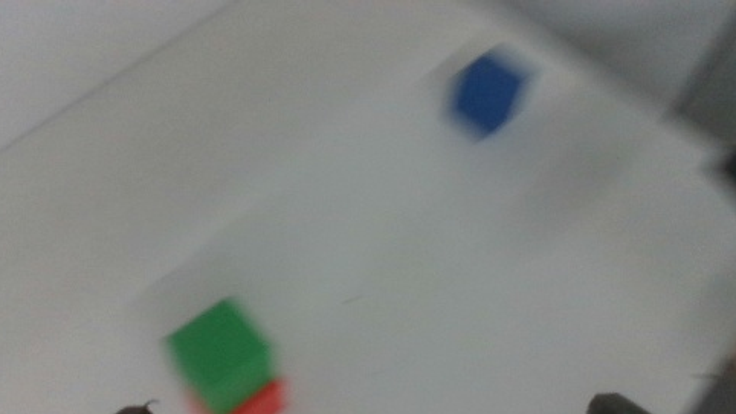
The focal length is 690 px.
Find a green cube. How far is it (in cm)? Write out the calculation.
Pixel: (222, 355)
Opposite edges: (189, 381), (256, 332)
Size in the image = sqrt((256 - 189)^2 + (381 - 332)^2) = 83 px
Actual size: about 5.0 cm
Distance = focal length * actual size / size in the image = 690 * 5.0 / 83 = 41.6 cm
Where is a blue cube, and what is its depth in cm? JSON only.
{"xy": [486, 89], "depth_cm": 63.8}
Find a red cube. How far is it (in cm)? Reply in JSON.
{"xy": [254, 413], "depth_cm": 48.2}
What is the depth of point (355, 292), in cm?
58.1
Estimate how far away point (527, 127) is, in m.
0.69
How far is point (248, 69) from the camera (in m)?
0.72
